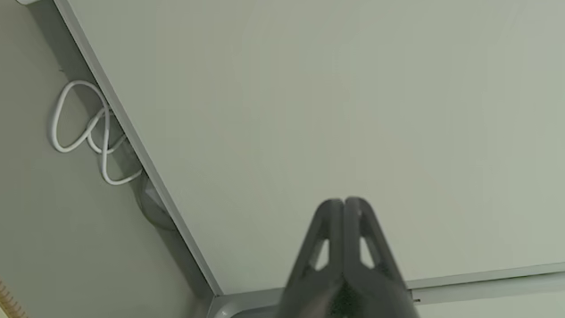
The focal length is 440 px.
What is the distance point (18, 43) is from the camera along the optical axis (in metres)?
0.717

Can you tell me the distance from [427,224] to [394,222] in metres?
0.062

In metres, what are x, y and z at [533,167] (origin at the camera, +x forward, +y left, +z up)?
(0.696, -0.435, -0.014)

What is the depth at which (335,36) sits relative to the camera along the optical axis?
0.657 m

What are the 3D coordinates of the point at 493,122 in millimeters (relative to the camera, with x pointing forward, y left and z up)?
(673, -346, 61)

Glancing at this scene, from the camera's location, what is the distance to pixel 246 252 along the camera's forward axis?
0.915 meters

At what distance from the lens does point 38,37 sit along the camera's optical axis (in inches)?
29.79

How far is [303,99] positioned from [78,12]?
362 mm

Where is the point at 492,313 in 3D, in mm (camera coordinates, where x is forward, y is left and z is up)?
(875, -458, -338)

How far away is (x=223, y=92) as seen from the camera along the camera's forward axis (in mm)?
739

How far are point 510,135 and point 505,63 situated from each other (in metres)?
0.126

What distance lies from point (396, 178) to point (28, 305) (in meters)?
0.588

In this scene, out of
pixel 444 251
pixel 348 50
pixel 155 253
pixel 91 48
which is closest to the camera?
pixel 348 50

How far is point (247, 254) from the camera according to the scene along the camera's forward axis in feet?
3.009

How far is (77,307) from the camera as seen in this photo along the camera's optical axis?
71.8cm

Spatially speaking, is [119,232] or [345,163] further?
[119,232]

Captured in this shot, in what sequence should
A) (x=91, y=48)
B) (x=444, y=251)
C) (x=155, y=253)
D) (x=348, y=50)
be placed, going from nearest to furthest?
(x=348, y=50) → (x=91, y=48) → (x=444, y=251) → (x=155, y=253)

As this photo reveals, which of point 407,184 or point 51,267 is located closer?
point 51,267

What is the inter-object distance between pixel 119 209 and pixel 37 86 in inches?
9.79

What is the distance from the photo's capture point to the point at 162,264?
94.3cm

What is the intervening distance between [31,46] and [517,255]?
0.926m

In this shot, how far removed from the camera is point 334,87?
0.698m

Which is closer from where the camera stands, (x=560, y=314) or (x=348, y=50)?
(x=348, y=50)
